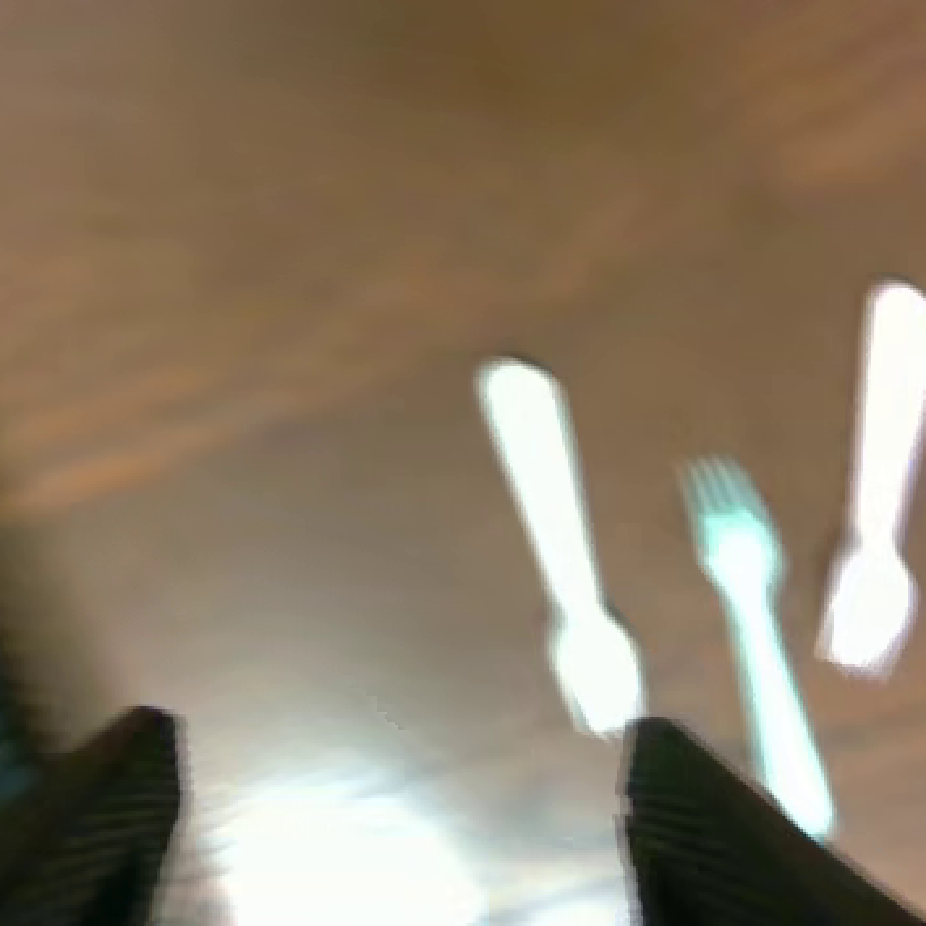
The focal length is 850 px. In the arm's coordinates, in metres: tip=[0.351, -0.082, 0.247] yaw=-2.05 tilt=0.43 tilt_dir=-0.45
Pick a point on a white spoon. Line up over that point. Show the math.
White spoon: at (524, 404)
Spot straight below the gripper: (409, 555)
Error right in the picture ≈ 0.047 m
Error up in the picture ≈ 0.064 m
Picture right, in the arm's axes = (cos(yaw), sin(yaw)) = (cos(-2.05), sin(-2.05)) = (-0.461, -0.887)
Picture up, in the arm's axes = (-sin(yaw), cos(yaw)) = (0.887, -0.461)
Move = error right × picture right + error up × picture up = 0.047 × (-0.461, -0.887) + 0.064 × (0.887, -0.461) = (0.035, -0.071) m
Target = tip + move = (0.351, -0.082) + (0.035, -0.071) = (0.386, -0.153) m
Distance to move = √(0.035² + (-0.071)²) = 0.079 m
Already lined up (within 0.02 m)? 0.079 ≥ 0.02, so no
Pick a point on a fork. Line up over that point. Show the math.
Fork: at (738, 550)
Spot straight below the gripper: (409, 555)
Error right in the picture ≈ 0.136 m
Error up in the picture ≈ 0.003 m
Picture right, in the arm's axes = (cos(yaw), sin(yaw)) = (cos(-2.05), sin(-2.05)) = (-0.461, -0.887)
Picture up, in the arm's axes = (-sin(yaw), cos(yaw)) = (0.887, -0.461)
Move = error right × picture right + error up × picture up = 0.136 × (-0.461, -0.887) + 0.003 × (0.887, -0.461) = (-0.060, -0.122) m
Target = tip + move = (0.351, -0.082) + (-0.060, -0.122) = (0.291, -0.204) m
Distance to move = √((-0.060)² + (-0.122)²) = 0.136 m
Already lined up (within 0.02 m)? 0.136 ≥ 0.02, so no
